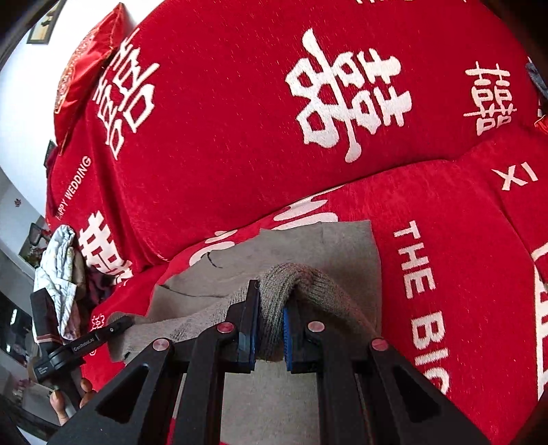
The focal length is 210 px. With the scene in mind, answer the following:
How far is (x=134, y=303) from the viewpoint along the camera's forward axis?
0.51 metres

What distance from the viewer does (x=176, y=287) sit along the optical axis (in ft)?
1.30

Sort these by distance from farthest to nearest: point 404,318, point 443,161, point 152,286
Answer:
point 152,286, point 443,161, point 404,318

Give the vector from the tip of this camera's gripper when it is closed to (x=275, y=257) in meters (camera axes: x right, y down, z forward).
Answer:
(0.009, -0.001, 0.173)

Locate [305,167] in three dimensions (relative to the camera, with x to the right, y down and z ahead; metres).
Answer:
(0.056, -0.101, 0.312)

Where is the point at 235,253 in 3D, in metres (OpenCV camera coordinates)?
(-0.059, 0.035, 0.372)

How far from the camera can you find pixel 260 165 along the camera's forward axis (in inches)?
12.48

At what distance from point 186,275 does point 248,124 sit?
31.3 cm

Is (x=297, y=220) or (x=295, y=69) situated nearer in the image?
(x=295, y=69)

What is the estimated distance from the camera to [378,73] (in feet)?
0.66

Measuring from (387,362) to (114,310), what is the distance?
746 millimetres

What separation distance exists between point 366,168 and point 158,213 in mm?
423

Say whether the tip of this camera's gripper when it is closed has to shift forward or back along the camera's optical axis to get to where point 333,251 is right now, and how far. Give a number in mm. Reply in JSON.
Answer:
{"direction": "forward", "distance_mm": 113}

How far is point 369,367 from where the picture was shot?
5.8 cm

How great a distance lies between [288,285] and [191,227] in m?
0.38

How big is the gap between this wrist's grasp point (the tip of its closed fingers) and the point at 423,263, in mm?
172

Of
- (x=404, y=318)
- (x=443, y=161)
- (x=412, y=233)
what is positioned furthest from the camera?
(x=443, y=161)

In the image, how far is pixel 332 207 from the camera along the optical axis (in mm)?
326

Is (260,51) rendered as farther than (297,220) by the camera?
No

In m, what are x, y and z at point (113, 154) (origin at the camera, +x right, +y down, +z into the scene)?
(-0.362, -0.184, 0.369)

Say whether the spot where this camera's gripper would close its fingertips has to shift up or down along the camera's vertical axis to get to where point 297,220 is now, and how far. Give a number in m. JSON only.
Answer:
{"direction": "up", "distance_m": 0.057}

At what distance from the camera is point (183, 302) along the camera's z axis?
0.35 metres

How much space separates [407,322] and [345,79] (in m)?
0.30

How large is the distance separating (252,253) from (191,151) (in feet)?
0.66

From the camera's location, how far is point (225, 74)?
0.25m

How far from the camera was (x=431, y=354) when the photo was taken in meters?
0.12
